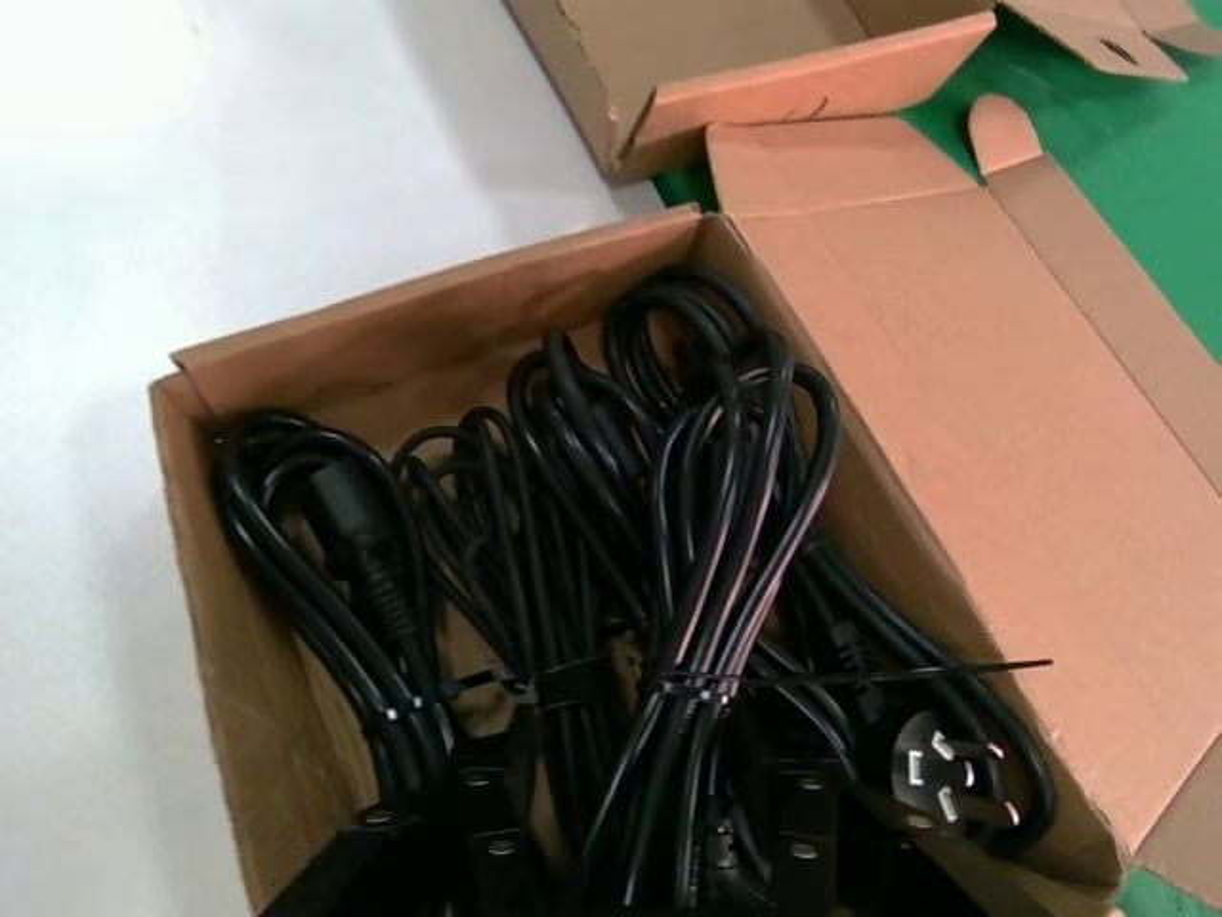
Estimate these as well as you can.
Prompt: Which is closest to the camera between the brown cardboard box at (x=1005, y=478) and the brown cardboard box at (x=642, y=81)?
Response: brown cardboard box at (x=1005, y=478)

